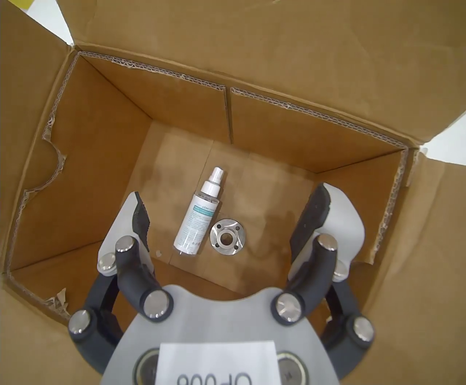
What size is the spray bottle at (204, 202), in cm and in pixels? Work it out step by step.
True size ≈ 13.4 cm
Endpoints: (183, 254), (219, 167)
Size in the image = √((219 - 183)² + (254 - 167)²) = 94 px
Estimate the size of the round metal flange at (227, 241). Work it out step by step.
True size ≈ 5.4 cm
Endpoints: (227, 218), (227, 255)
Size in the image = 255 - 218 = 37 px
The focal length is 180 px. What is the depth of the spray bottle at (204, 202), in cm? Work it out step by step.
Depth = focal length × true size / size in the image = 180 × 13.4 / 94 = 25.7 cm
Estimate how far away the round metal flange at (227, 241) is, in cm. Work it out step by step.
Depth = focal length × true size / size in the image = 180 × 5.4 / 37 = 26.3 cm
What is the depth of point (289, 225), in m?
0.273
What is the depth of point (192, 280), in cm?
26.8
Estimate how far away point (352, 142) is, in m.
0.145
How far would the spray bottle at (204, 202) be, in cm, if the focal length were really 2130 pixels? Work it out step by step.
Depth = focal length × true size / size in the image = 2130 × 13.4 / 94 = 303.6 cm
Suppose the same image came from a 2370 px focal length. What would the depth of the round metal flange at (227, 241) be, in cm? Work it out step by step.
Depth = focal length × true size / size in the image = 2370 × 5.4 / 37 = 345.9 cm
